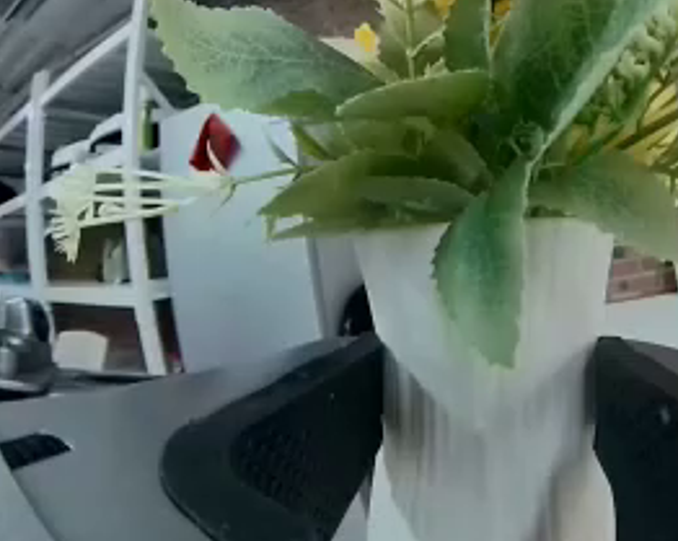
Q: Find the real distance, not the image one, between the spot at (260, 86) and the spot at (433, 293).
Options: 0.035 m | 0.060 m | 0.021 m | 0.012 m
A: 0.060 m
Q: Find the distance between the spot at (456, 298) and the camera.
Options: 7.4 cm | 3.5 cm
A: 7.4 cm
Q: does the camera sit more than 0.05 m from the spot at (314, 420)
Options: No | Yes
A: Yes
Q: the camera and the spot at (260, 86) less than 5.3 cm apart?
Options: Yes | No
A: No
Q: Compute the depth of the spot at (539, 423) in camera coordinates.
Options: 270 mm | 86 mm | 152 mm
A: 86 mm
